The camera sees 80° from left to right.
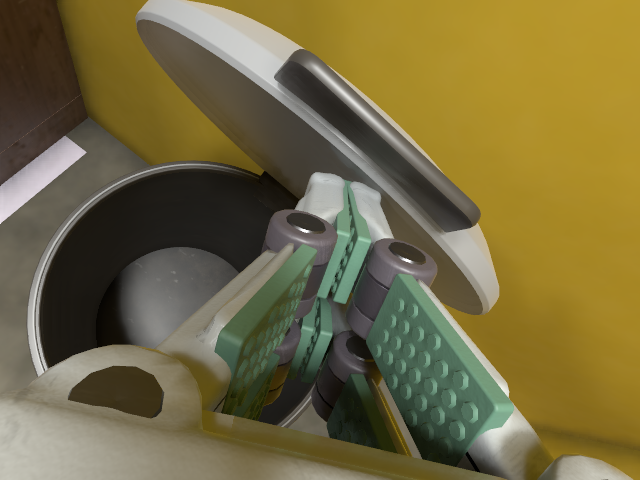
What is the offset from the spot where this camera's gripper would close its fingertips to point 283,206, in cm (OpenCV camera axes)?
(-3.7, -4.0, 24.3)

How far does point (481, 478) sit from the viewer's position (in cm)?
4.5

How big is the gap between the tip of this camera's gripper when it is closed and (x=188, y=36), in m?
0.091

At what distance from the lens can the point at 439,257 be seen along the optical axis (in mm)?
152

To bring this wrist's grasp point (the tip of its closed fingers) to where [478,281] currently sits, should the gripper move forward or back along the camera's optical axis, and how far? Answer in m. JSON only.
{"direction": "forward", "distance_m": 0.023}

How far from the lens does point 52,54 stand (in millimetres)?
471

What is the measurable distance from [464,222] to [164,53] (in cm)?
17.1

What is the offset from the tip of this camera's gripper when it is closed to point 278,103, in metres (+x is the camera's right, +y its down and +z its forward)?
(-0.015, -0.052, -0.005)

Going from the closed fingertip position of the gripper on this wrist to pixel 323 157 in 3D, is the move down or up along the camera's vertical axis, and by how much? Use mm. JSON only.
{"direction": "up", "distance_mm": 39}

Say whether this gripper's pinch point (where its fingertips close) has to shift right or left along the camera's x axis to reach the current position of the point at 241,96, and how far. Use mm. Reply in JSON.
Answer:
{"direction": "left", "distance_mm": 33}

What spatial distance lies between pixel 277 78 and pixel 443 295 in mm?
169

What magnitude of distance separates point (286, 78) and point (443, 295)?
170 mm

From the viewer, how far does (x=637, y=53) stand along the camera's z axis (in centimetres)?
18.6

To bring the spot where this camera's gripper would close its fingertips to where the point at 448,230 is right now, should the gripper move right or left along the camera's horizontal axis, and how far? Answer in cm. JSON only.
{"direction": "right", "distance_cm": 4.2}

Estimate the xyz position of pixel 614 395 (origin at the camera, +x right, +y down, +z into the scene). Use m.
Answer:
(0.332, 0.175, 0.431)

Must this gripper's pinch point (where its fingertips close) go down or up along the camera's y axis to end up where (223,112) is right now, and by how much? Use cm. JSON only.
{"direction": "up", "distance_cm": 8.2}

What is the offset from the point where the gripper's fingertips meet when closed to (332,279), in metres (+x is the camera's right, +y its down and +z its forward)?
(0.002, 0.003, -0.032)

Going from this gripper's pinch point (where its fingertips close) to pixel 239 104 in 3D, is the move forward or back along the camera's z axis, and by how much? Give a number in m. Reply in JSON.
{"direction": "forward", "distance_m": 0.041}

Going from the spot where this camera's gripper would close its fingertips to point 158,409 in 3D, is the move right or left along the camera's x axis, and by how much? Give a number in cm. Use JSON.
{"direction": "left", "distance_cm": 1.7}

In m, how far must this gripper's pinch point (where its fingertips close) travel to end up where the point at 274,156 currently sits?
0.121
